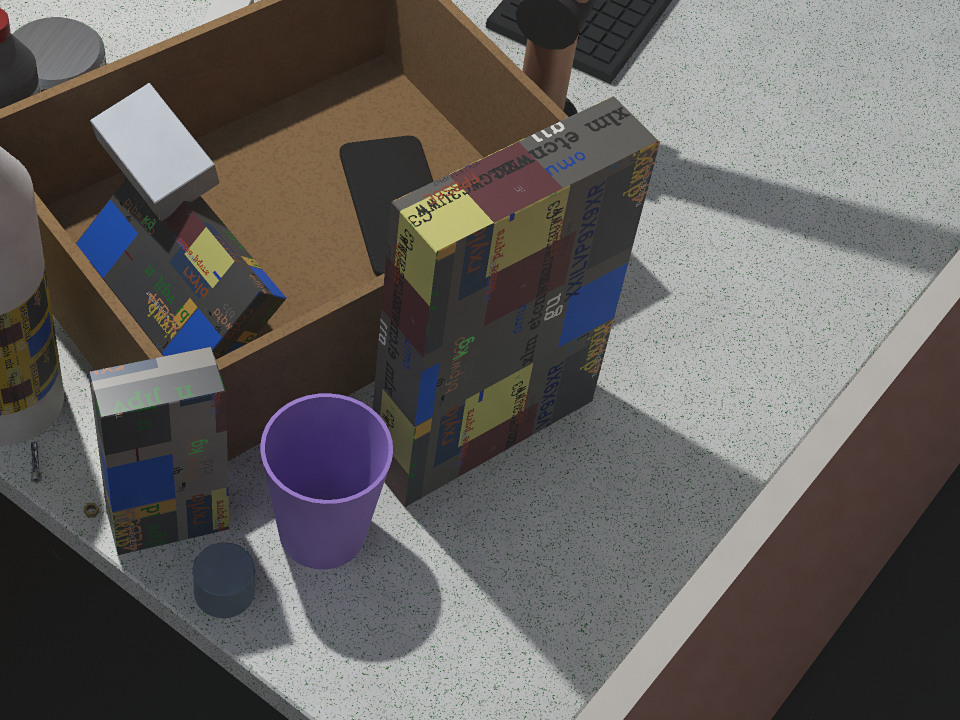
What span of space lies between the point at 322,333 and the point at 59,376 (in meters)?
0.205

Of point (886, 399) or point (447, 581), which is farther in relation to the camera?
point (447, 581)

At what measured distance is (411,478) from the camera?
4.248 feet

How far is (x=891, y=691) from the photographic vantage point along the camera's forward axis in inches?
79.73

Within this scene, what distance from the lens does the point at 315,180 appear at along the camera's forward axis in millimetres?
1505

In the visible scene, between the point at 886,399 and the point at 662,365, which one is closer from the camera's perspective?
the point at 886,399

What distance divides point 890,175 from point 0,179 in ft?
2.653

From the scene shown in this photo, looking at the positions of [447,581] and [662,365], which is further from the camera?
[662,365]

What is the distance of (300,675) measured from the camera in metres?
1.235

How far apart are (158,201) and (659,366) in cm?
41.7

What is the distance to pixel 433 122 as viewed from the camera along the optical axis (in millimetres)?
1559

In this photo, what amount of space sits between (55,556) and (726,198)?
3.021 feet

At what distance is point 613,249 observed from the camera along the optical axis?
1.232 m

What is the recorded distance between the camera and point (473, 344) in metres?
1.204

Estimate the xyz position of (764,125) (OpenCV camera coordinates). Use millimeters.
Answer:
(257, -212, 1603)

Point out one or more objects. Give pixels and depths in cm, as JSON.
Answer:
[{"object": "box", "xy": [162, 448], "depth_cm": 118.6}]

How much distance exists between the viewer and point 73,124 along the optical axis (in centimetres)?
141.0

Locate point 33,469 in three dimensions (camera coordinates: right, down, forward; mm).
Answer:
(-329, 81, 1306)
